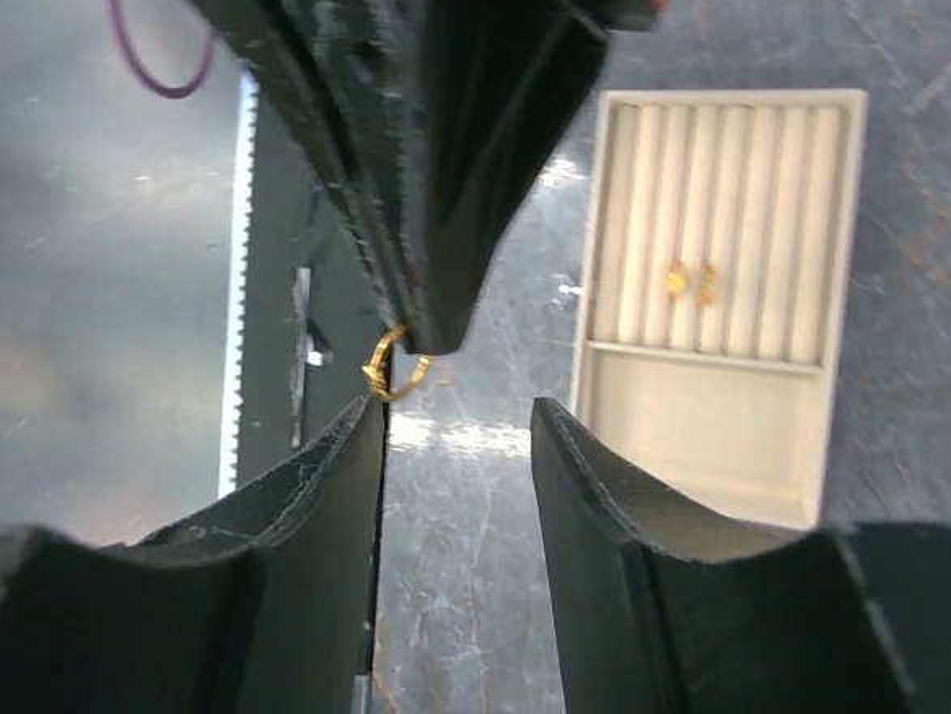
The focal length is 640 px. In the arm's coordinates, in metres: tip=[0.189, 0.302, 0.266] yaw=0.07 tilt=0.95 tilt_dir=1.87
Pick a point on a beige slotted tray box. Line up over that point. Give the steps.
Beige slotted tray box: at (733, 183)
Going straight down, the gripper lands at: (579, 376)
Error right in the image ≈ 0.086 m
Error up in the image ≈ 0.106 m
Image right, in the arm's axes = (cos(yaw), sin(yaw)) = (cos(0.07), sin(0.07)) = (0.998, 0.070)
Image up, in the arm's axes = (-sin(yaw), cos(yaw)) = (-0.070, 0.998)
Move = error right · image right + error up · image up = 0.086 · (0.998, 0.070) + 0.106 · (-0.070, 0.998) = (0.078, 0.112) m
Goal = tip + move = (0.189, 0.302) + (0.078, 0.112) = (0.267, 0.414) m
Length of the move = √(0.078² + 0.112²) = 0.136 m
Lined up before moving (within 0.02 m)? 0.136 ≥ 0.02, so no
